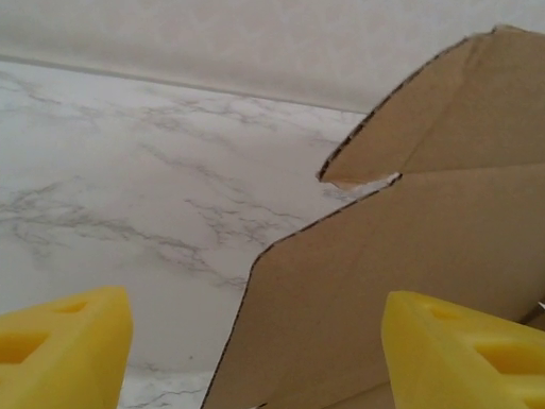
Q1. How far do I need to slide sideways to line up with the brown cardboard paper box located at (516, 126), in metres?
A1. 0.088 to the right

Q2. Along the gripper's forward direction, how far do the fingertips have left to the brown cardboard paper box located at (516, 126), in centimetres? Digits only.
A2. 6.6

